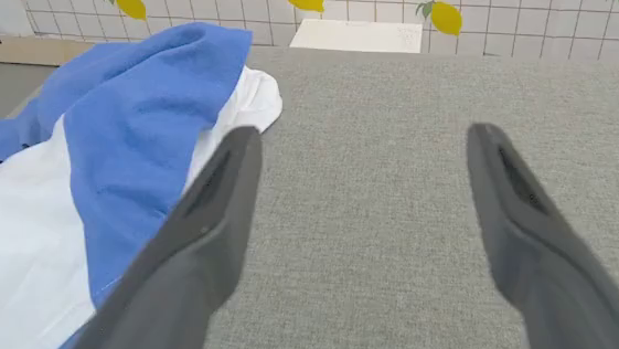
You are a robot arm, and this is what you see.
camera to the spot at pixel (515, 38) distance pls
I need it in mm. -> 923 mm
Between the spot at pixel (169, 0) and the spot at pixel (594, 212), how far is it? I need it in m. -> 0.913 m
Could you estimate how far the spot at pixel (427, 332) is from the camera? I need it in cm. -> 24.5 cm
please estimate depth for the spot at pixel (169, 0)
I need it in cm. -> 101.8 cm
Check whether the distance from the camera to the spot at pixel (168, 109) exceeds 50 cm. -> No
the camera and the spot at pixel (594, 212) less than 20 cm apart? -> No
